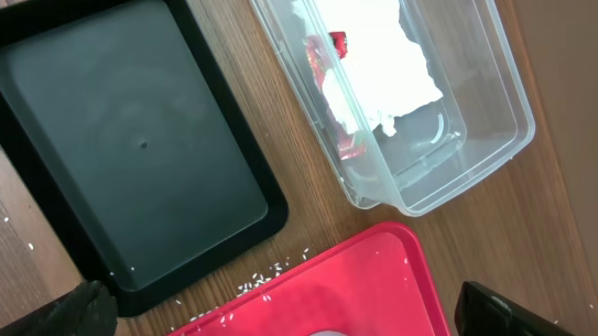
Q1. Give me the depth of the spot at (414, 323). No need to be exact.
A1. Roughly 45 cm.

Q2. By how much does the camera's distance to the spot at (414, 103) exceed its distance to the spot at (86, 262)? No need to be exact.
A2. The spot at (414, 103) is 11 cm farther back.

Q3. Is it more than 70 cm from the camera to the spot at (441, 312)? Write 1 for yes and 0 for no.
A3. 0

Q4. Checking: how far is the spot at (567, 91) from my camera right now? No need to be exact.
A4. About 55 cm.

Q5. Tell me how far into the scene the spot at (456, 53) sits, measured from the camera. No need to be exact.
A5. Around 42 cm.

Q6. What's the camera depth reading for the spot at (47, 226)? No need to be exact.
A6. About 31 cm.

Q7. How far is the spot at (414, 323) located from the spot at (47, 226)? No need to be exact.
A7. Roughly 42 cm in a straight line.

